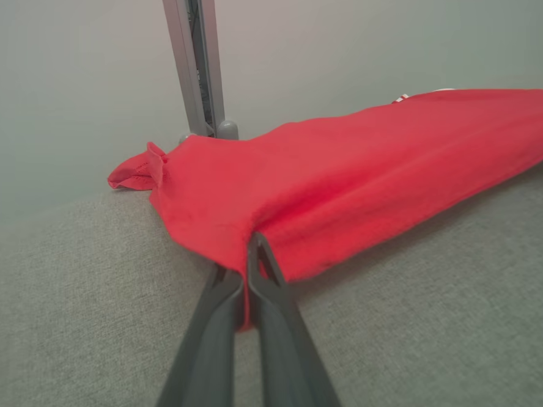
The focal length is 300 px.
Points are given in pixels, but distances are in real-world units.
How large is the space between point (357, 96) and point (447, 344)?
1.923ft

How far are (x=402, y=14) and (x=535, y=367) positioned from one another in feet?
1.978

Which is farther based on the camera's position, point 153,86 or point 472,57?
point 472,57

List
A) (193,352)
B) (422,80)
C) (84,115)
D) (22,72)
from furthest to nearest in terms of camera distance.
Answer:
(422,80)
(84,115)
(22,72)
(193,352)

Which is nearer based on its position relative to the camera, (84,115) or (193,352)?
(193,352)

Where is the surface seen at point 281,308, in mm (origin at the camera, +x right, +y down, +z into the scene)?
(2, 24, 71)

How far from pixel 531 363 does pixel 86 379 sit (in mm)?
221

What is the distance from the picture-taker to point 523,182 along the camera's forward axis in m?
0.248

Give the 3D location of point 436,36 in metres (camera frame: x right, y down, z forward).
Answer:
(0.339, -0.343, 0.631)

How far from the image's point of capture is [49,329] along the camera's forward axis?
16.5 cm

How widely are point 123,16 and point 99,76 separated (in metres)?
0.087

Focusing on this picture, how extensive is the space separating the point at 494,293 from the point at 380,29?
0.540 metres

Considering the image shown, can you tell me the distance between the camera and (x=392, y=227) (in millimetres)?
173

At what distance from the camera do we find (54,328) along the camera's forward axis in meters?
0.165

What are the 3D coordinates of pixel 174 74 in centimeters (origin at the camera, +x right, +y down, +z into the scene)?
(-14.8, -19.7, 45.2)

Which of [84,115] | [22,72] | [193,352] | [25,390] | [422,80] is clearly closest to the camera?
[193,352]

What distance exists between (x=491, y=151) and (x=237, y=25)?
0.393 meters

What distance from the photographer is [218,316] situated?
0.070 metres

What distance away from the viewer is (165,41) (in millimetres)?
416

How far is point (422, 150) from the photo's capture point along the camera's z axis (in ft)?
0.659

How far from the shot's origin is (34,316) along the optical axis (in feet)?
0.560

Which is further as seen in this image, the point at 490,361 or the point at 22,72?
the point at 22,72

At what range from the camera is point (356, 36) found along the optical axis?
1.811 feet
